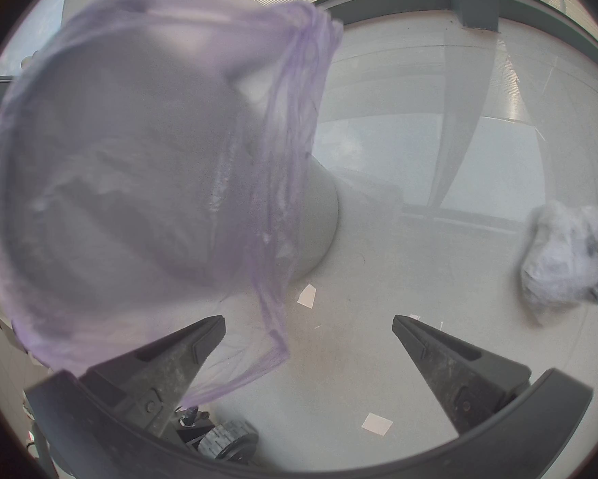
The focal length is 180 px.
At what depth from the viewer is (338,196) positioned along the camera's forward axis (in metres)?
0.213

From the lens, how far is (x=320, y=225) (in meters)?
0.191

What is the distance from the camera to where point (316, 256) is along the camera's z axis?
208 mm

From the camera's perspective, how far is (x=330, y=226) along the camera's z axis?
20.2 centimetres
